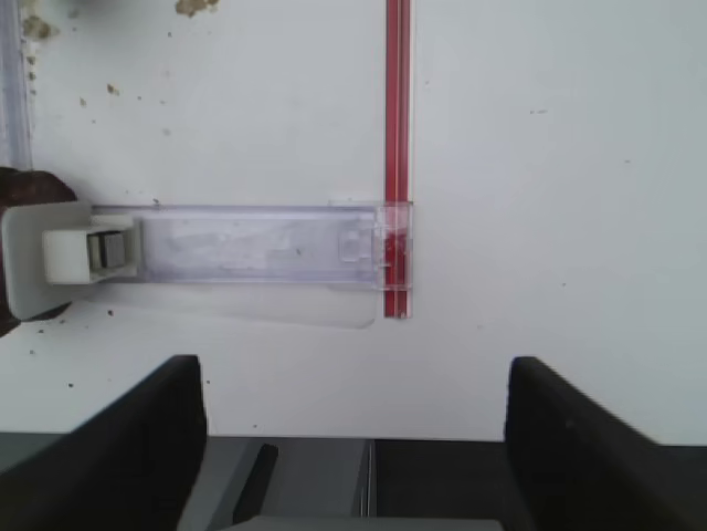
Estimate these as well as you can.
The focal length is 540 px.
How far is the surface at [412, 392] to the surface at [343, 79]?

About 141 millimeters.

Quick one: depth of the surface at [86, 18]?

About 227 millimeters.

What's the distance from my viewpoint to the surface at [439, 256]?

About 237 millimeters.

